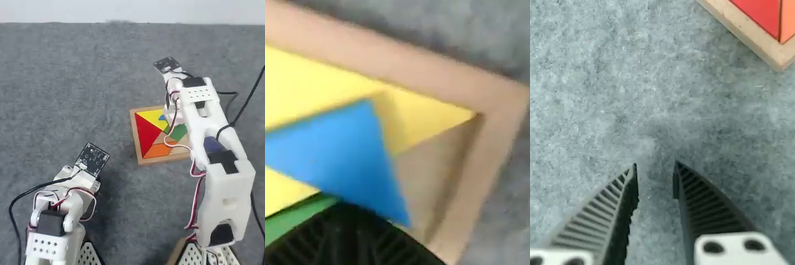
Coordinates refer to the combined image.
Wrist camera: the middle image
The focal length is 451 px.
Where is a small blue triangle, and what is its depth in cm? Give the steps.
Location: (328, 152)
Endpoints: (319, 190), (356, 101)
Apparent span = √((356 - 319)² + (190 - 101)²) = 96 px
Actual span ≈ 2.6 cm
Distance = focal length · actual span / apparent span = 451 · 2.6 / 96 = 12.2 cm
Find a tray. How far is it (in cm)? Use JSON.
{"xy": [440, 174], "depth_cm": 12.3}
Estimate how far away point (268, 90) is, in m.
0.114
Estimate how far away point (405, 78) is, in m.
0.114
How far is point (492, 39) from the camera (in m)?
0.119
